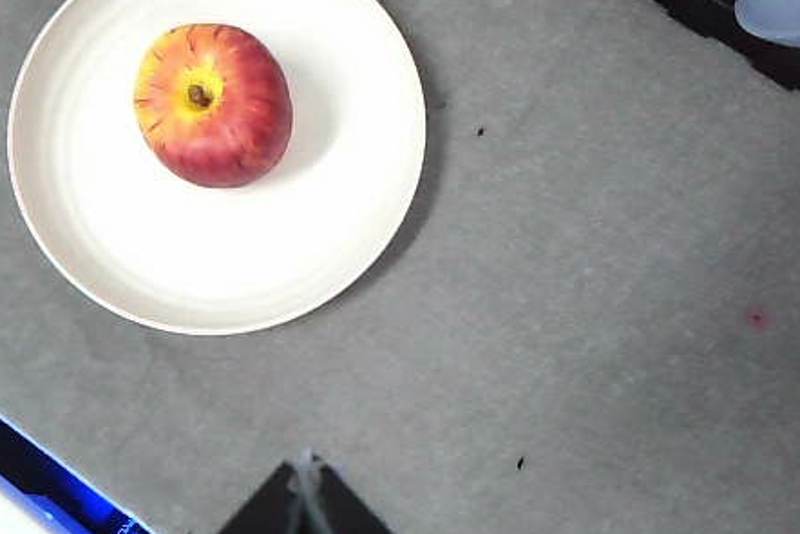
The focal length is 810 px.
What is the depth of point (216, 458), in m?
0.390
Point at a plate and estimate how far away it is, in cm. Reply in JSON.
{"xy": [176, 254], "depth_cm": 39.8}
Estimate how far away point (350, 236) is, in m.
0.391
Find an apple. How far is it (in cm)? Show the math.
Pixel: (212, 98)
Edges: (213, 24), (213, 187)
Apparent span = 187 − 24 = 163 px
True span ≈ 7.1 cm
Depth = focal length × true span / apparent span = 810 × 7.1 / 163 = 35.3 cm
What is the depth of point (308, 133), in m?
0.407
